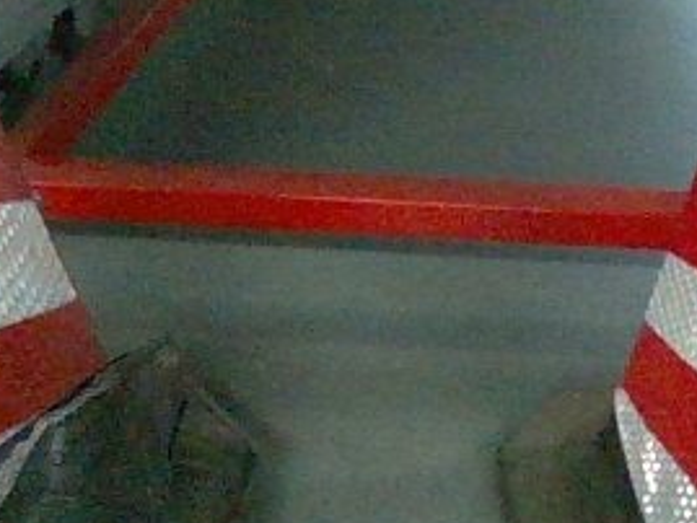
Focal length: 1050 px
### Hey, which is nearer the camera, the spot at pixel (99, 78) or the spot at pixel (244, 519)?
spot at pixel (244, 519)

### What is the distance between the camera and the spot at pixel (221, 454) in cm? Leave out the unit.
77.8

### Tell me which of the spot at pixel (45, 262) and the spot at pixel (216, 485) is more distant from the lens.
spot at pixel (216, 485)

